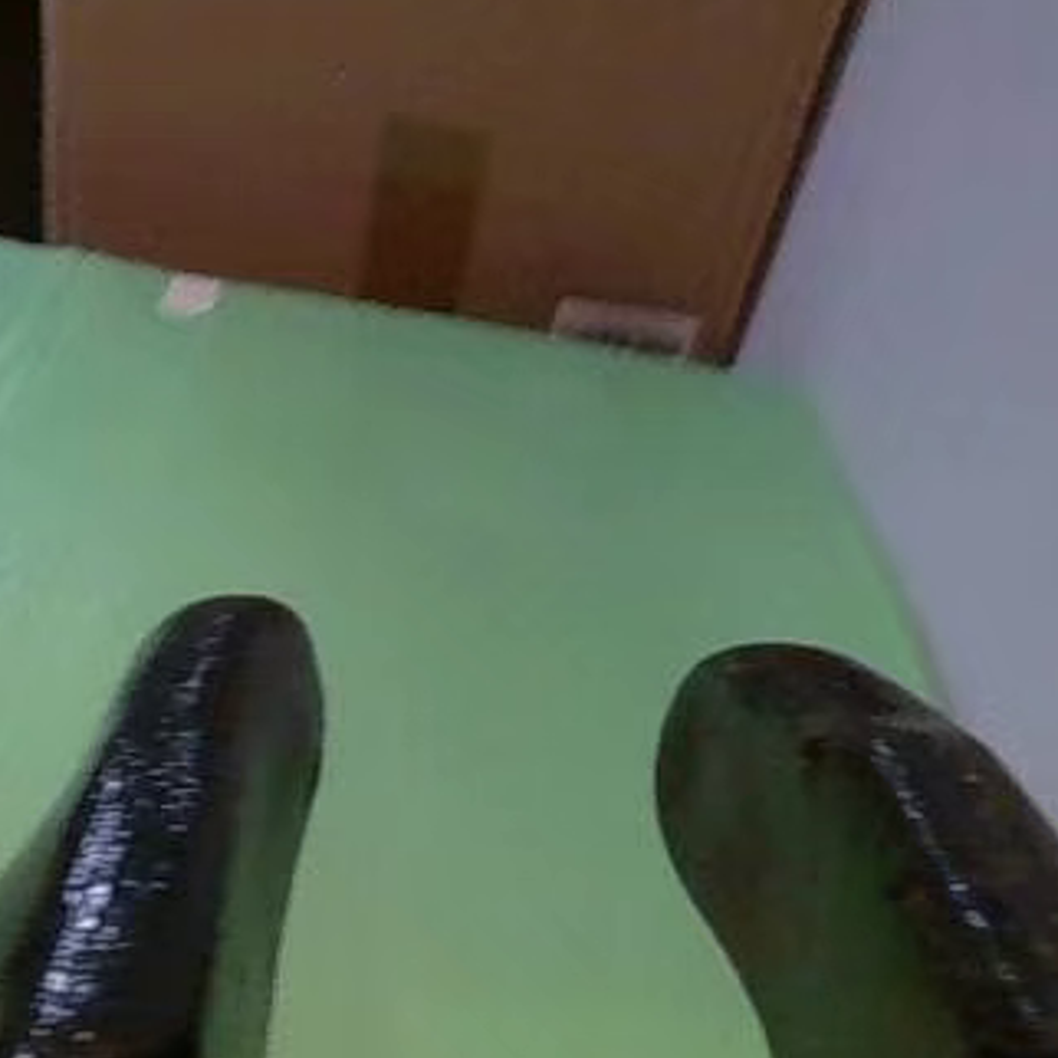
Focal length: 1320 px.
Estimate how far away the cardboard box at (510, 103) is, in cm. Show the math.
Real size ~ 32.5 cm
Edge pixels: (50, 103), (816, 103)
Apparent size = 816 - 50 = 766 px
Depth = focal length * real size / apparent size = 1320 * 32.5 / 766 = 56.0 cm
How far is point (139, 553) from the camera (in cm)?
35.6
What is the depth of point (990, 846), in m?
0.07
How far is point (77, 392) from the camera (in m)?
0.42
